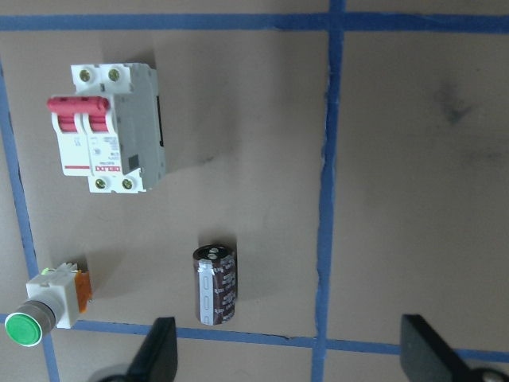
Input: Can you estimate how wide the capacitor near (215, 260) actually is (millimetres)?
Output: 30 mm
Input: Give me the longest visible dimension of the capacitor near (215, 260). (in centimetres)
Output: 5.7 cm
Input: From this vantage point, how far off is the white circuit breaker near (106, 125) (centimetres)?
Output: 19.4 cm
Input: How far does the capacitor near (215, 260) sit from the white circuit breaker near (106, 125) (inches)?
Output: 4.6 in
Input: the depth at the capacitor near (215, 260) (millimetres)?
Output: 257 mm
